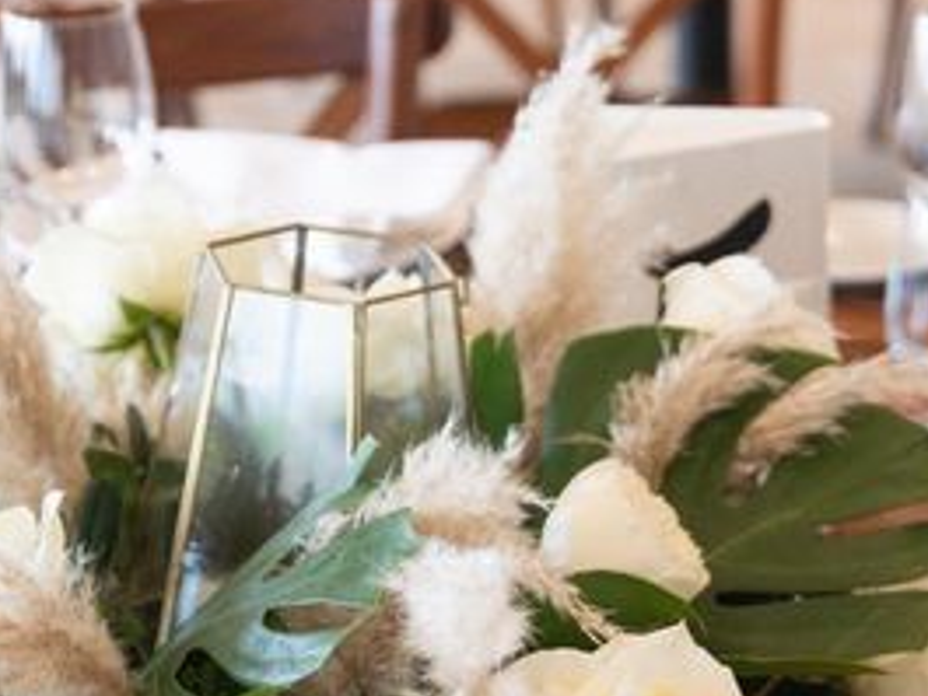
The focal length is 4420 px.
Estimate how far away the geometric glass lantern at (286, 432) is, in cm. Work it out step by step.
Opposite edges: (431, 250), (161, 638)
Physical size ≈ 16.0 cm
Size in pixels = √((431 - 161)² + (638 - 250)²) = 473 px
Depth = focal length · physical size / size in pixels = 4420 · 16.0 / 473 = 149.5 cm
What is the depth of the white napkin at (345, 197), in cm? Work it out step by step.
Opposite edges: (157, 142), (493, 157)
Physical size ≈ 16.1 cm
Size in pixels = √((493 - 157)² + (157 - 142)²) = 336 px
Depth = focal length · physical size / size in pixels = 4420 · 16.1 / 336 = 211.8 cm
